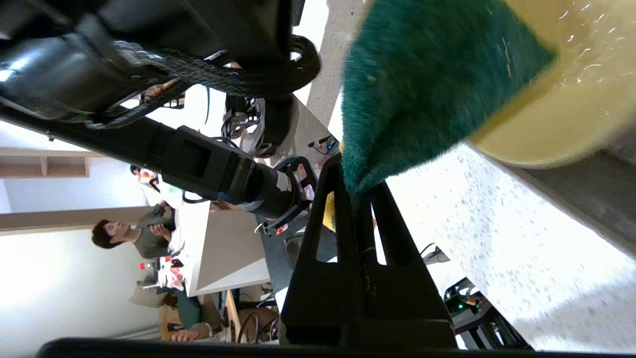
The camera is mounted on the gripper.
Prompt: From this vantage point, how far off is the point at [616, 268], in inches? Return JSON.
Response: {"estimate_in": 7.6}

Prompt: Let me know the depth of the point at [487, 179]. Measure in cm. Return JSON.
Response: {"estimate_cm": 26.5}

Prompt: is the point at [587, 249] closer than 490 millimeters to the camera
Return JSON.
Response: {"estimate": true}

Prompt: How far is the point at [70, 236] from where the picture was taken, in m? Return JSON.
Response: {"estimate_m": 3.100}

